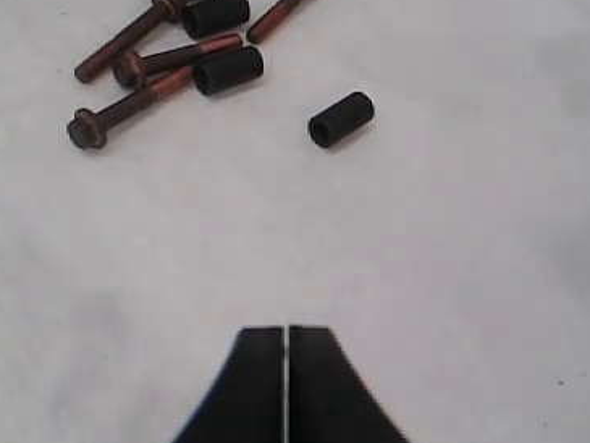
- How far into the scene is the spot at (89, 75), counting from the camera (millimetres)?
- About 373 millimetres
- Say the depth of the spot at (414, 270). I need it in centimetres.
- About 37.6 centimetres
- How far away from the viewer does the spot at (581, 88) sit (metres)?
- About 0.469 metres
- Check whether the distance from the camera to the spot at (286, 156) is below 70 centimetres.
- Yep
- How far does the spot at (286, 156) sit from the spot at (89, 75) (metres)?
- About 0.101 metres
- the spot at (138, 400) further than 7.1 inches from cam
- Yep
